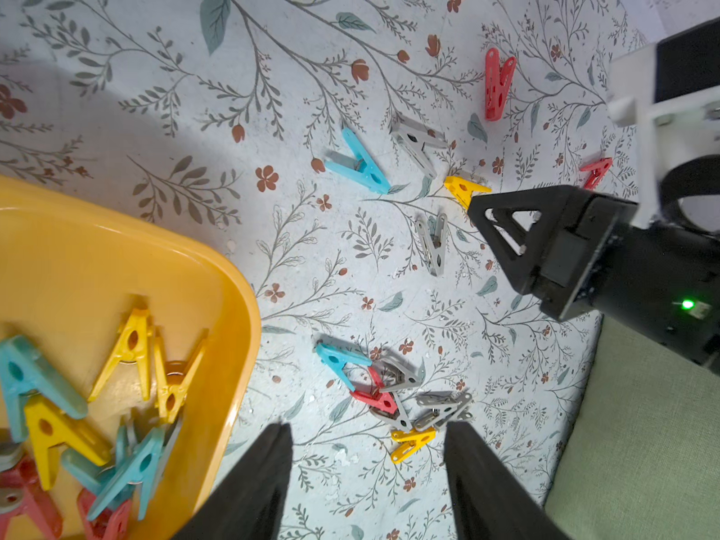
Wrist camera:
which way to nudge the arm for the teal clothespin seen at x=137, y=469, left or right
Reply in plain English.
To line up with the teal clothespin seen at x=137, y=469, the gripper must shift left.

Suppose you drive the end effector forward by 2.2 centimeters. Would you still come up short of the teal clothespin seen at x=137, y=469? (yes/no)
Yes

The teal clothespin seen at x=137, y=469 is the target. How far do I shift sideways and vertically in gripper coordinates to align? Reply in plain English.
The alignment correction needed for the teal clothespin seen at x=137, y=469 in the tool frame is 148 millimeters to the left and 102 millimeters down.

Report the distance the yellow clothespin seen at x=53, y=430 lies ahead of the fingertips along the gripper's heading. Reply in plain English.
To be level with the yellow clothespin seen at x=53, y=430, the gripper must still advance 53 millimeters.

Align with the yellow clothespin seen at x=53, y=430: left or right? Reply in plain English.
Compared with the jaws, the yellow clothespin seen at x=53, y=430 is off to the left.

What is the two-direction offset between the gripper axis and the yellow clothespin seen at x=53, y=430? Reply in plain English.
In the gripper frame, pointing the fingers straight at the yellow clothespin seen at x=53, y=430 calls for a shift of 186 millimeters to the left and 69 millimeters down.

